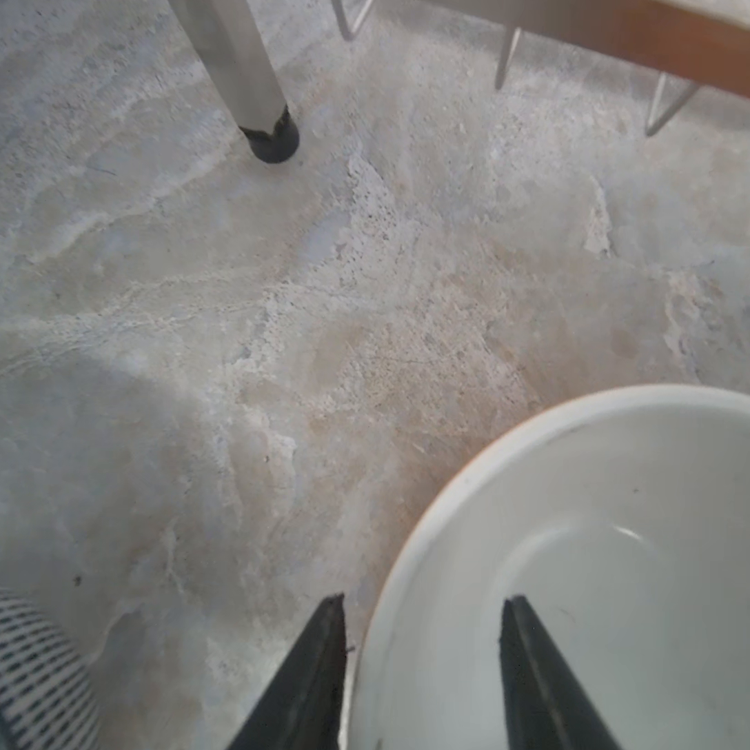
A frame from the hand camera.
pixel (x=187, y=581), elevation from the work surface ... 0.0 centimetres
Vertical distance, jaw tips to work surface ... 4.1 centimetres
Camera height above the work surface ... 14.2 centimetres
